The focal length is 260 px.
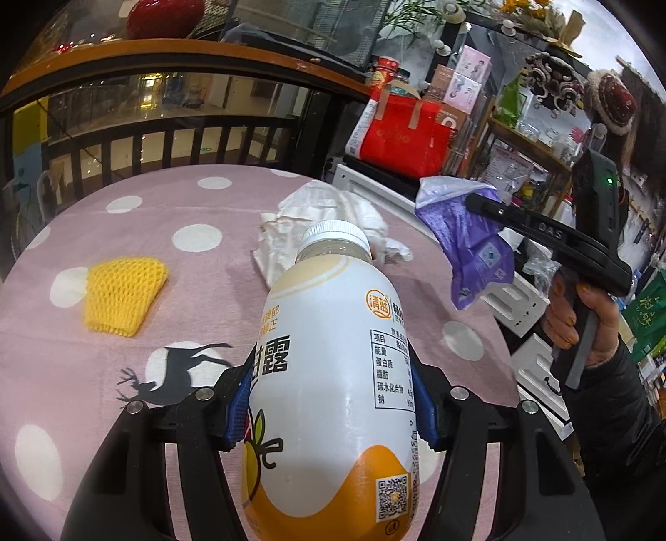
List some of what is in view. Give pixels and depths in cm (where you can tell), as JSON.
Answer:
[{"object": "pink dotted tablecloth", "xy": [166, 200], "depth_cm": 35.0}, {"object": "yellow foam net", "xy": [120, 296]}, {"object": "purple bag", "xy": [470, 246], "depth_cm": 21.5}]

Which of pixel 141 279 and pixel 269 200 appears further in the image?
pixel 269 200

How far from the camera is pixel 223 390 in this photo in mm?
77

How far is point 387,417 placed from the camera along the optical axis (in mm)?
66

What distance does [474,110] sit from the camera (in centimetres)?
67.5

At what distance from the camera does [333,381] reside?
7.1 cm

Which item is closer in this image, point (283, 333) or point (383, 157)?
point (283, 333)

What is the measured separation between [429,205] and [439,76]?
85.8 cm

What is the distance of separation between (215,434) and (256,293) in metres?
0.21

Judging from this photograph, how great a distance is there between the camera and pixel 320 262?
0.10 m

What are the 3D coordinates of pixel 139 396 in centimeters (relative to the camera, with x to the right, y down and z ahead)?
(-15.0, 9.1, 13.9)

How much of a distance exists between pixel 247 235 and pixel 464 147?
2.938 feet

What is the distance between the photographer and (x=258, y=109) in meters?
1.04

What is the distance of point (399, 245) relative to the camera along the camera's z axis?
45.1cm

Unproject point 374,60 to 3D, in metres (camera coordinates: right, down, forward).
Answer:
(0.152, -0.819, 0.687)

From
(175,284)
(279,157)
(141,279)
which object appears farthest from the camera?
(279,157)

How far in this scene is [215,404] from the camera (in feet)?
0.23
